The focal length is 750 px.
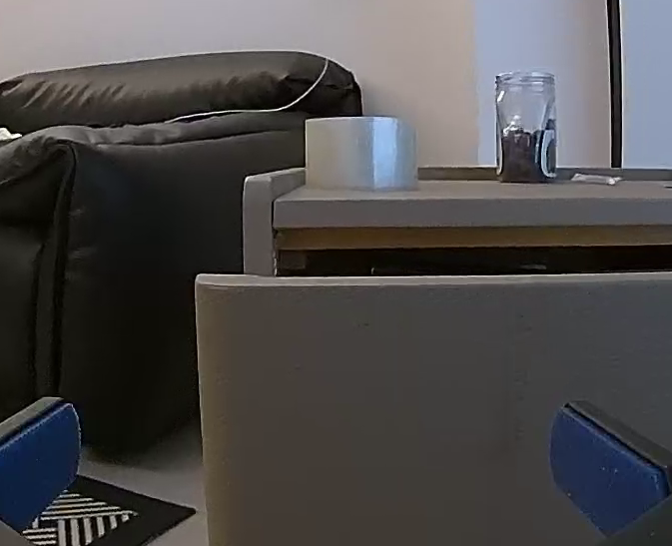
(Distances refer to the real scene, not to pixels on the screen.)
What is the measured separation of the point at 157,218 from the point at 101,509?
418mm

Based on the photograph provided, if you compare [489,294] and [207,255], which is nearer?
[489,294]

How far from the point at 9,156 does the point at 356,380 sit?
96.8 centimetres

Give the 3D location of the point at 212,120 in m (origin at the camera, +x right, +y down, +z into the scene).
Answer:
(-0.222, -0.273, 1.311)

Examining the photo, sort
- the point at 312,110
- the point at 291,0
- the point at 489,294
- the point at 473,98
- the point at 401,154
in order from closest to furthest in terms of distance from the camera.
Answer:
the point at 489,294
the point at 401,154
the point at 312,110
the point at 473,98
the point at 291,0

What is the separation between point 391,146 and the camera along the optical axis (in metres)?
0.57

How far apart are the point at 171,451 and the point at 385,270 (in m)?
0.80

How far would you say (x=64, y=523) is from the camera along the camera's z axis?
891mm

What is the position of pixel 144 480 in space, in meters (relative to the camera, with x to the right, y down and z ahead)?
(-0.276, 0.305, 1.035)

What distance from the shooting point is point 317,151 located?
58.1 centimetres

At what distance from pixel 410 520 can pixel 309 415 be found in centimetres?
4.7

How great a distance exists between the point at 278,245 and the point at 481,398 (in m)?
0.23

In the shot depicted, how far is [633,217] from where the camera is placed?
1.353 ft

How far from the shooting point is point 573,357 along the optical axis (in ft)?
0.70

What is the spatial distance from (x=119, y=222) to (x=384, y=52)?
1.14 metres

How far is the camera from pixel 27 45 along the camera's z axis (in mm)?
2423

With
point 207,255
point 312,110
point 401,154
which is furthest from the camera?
point 312,110

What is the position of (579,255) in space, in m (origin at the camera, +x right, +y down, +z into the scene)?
(0.153, -0.010, 0.452)

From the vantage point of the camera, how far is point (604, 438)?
116 mm

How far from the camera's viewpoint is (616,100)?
119.6 centimetres

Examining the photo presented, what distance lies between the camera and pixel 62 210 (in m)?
0.97

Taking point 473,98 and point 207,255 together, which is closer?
point 207,255
